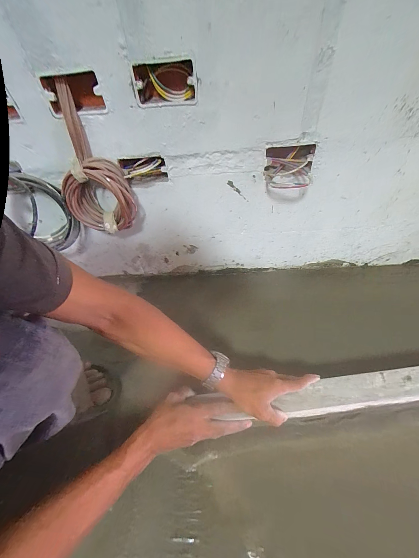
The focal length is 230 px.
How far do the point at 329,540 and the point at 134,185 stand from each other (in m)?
0.708

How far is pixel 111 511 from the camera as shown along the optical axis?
37.4 centimetres

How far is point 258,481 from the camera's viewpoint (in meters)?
0.381

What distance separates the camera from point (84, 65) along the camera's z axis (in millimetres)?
385

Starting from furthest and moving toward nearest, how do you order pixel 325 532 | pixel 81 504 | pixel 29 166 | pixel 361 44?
pixel 29 166
pixel 361 44
pixel 325 532
pixel 81 504

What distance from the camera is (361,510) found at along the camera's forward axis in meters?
0.351

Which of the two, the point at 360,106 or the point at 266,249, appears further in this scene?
the point at 266,249

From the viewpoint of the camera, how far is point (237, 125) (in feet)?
1.440

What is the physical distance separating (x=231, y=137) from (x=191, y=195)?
0.144 meters

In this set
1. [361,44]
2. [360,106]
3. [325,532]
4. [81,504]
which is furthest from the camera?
[360,106]

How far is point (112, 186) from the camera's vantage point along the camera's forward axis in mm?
481

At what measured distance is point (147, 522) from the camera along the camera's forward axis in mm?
363

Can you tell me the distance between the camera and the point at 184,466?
40.2 cm

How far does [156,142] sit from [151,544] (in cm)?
68.1

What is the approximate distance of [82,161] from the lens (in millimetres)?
474

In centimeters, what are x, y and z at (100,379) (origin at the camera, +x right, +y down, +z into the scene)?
(-23.6, 21.8, 50.2)

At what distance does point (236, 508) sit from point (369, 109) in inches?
28.39

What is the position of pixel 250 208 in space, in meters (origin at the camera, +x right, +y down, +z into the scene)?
(0.097, -0.170, 0.556)

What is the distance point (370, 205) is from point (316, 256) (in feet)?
0.572

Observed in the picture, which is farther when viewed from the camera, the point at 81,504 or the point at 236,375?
the point at 236,375

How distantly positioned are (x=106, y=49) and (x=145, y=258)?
0.436 metres

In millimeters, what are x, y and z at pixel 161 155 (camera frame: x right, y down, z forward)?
(-99, -256, 483)
